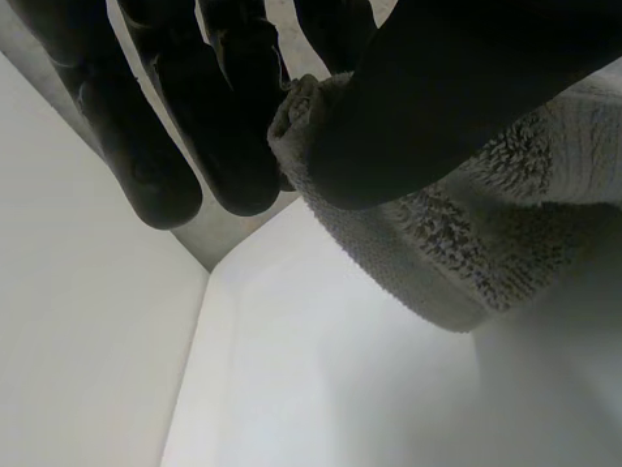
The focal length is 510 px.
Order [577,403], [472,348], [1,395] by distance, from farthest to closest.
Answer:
[1,395] > [472,348] > [577,403]

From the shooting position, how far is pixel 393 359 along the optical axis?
11.22 inches

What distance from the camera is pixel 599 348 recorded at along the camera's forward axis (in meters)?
0.203

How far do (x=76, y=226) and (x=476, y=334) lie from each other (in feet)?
1.345

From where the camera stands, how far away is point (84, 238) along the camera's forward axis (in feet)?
1.661

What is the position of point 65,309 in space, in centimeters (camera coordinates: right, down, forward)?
(-20.5, 6.4, 42.5)

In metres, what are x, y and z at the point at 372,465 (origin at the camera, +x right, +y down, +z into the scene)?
(0.028, 0.107, 0.238)

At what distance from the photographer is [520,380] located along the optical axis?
0.217m

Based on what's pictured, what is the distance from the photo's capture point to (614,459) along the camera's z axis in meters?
0.168

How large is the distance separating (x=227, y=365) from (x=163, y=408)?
7.2cm

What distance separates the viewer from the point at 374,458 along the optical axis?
9.42 inches

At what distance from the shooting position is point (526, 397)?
0.209m

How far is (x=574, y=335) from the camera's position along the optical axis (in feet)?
0.709

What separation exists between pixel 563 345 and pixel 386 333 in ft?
0.366

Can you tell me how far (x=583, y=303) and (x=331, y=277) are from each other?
0.727ft

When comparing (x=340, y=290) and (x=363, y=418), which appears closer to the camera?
(x=363, y=418)

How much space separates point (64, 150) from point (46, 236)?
0.516 feet

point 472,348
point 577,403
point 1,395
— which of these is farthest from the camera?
point 1,395

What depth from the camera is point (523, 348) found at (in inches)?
9.00

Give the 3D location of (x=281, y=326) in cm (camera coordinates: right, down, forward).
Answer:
(-2.4, 7.5, 41.6)

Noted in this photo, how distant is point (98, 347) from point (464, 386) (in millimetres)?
317

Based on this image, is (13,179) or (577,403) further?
(13,179)

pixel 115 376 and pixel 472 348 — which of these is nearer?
pixel 472 348
